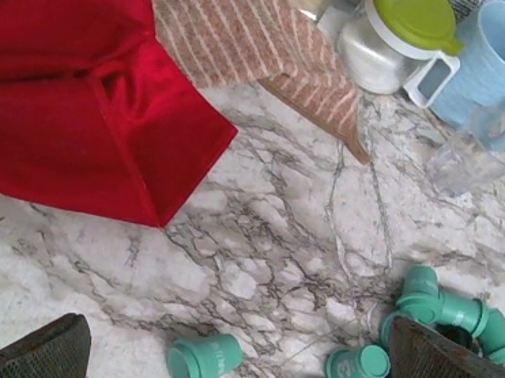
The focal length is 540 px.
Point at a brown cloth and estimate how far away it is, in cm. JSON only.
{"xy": [225, 25], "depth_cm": 43.1}
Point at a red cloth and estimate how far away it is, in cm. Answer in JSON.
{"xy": [26, 75], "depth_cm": 36.4}
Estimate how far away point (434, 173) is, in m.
0.51
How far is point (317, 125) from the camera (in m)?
0.48
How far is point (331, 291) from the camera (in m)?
0.43
